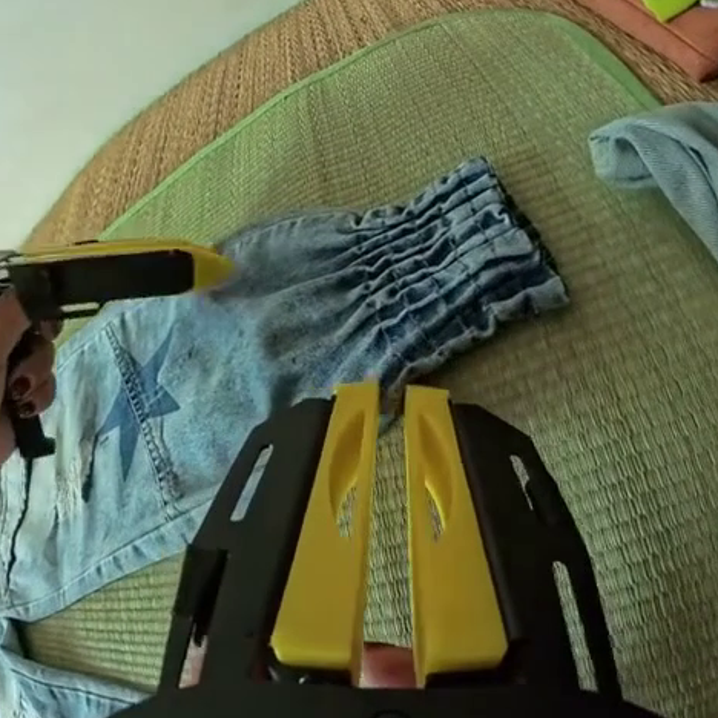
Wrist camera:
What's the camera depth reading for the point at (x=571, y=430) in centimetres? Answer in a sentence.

The point at (x=571, y=430) has a depth from the camera of 15.1 cm.

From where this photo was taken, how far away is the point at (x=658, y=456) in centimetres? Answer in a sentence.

As far as I can tell, the point at (x=658, y=456) is 13.1 cm from the camera.

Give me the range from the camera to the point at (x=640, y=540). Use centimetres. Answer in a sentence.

The z-distance from the camera to the point at (x=640, y=540) is 12.4 cm.

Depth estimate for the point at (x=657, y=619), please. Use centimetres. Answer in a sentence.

The estimated depth of the point at (x=657, y=619) from the camera is 11.0 cm.

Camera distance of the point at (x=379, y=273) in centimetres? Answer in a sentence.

The point at (x=379, y=273) appears at a camera distance of 20.7 cm.

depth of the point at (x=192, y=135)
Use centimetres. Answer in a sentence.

The point at (x=192, y=135) sits 43.6 cm from the camera.

